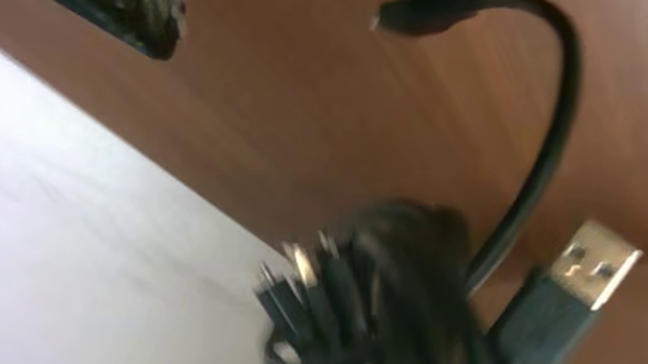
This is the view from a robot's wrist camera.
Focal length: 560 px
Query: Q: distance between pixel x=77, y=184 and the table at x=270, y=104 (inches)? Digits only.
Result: 10.0
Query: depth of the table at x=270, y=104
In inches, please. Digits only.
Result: 27.1
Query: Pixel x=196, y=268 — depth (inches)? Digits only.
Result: 33.5
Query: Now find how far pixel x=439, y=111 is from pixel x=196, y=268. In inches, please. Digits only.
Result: 17.0
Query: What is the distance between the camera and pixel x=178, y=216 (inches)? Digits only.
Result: 33.2
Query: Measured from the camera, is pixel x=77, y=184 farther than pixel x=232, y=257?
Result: no
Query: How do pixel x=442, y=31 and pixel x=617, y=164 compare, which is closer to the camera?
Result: pixel x=442, y=31
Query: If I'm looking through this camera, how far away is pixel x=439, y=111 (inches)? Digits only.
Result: 25.8
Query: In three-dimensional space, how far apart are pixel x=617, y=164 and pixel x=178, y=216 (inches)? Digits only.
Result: 24.4
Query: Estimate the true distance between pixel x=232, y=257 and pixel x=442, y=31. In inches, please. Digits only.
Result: 20.6
